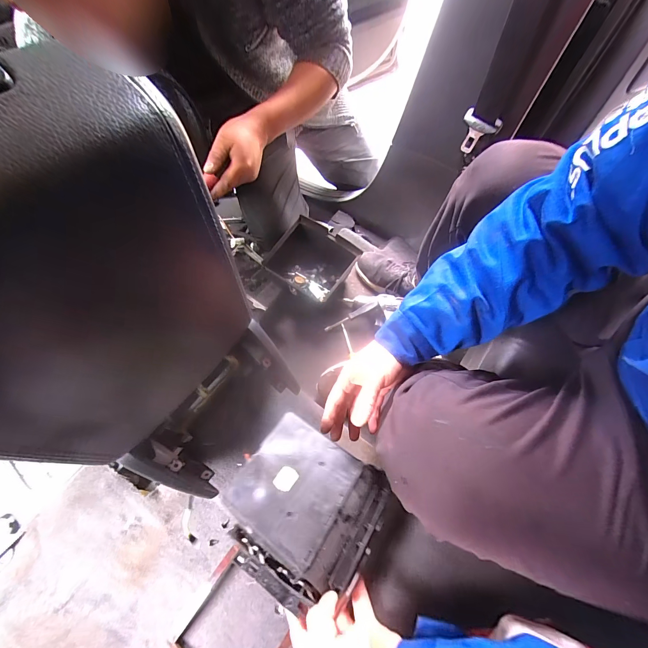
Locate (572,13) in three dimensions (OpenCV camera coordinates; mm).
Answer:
(365, -456, 458)

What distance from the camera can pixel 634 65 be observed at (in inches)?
23.73

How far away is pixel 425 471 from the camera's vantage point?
0.863ft

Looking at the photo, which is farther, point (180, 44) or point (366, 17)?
point (366, 17)

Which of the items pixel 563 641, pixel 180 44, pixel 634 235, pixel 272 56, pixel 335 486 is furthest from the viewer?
pixel 272 56

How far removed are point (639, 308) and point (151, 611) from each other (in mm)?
904

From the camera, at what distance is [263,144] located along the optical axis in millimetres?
497

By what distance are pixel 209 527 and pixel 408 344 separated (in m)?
0.574

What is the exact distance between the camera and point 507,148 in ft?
1.323

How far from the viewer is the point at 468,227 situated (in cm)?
46.7

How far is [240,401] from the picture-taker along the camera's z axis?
0.579 meters

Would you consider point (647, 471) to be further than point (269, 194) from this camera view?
No

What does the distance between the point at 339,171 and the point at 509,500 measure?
2.822 ft

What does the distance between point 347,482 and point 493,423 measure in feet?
0.577

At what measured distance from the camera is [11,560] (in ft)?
1.857

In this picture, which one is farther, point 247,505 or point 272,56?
point 272,56

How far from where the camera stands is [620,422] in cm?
30.0

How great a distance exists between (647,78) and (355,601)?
40.58 inches

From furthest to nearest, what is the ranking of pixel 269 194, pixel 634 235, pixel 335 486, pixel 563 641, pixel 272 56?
pixel 269 194 > pixel 272 56 > pixel 335 486 > pixel 634 235 > pixel 563 641

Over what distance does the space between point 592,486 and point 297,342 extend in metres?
0.615

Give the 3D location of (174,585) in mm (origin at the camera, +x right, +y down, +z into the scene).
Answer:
(-284, 496, 591)

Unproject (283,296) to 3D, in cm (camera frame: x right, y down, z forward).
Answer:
(-10.5, -7.1, 81.3)

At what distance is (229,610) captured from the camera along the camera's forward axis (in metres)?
0.578
